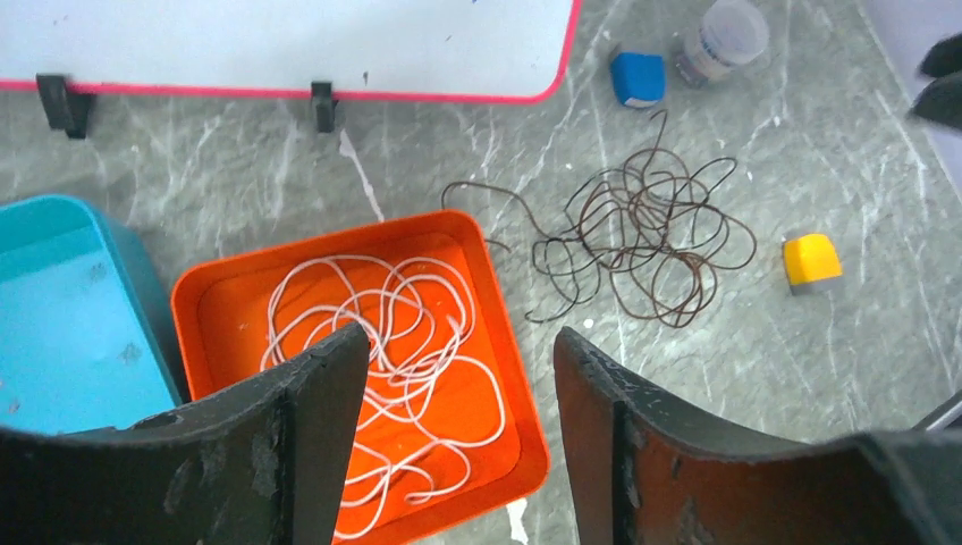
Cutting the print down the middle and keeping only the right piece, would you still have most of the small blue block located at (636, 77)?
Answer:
Yes
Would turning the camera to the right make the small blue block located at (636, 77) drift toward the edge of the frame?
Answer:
No
